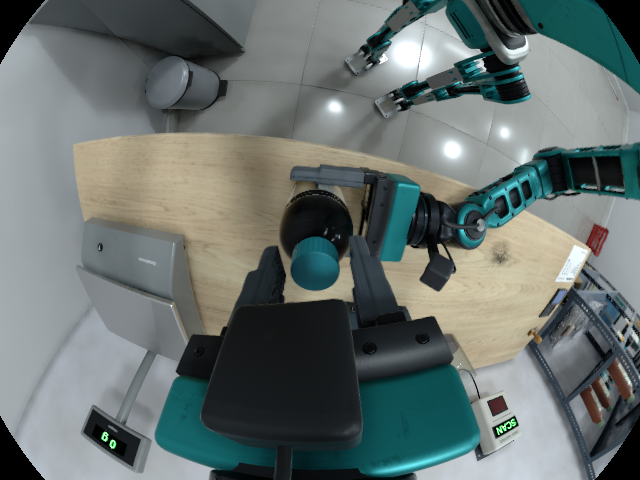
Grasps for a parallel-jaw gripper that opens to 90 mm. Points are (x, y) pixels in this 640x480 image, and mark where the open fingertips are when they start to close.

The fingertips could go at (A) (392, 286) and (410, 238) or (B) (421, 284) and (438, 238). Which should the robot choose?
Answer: B

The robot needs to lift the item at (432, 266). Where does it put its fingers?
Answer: [[407, 279], [453, 244]]

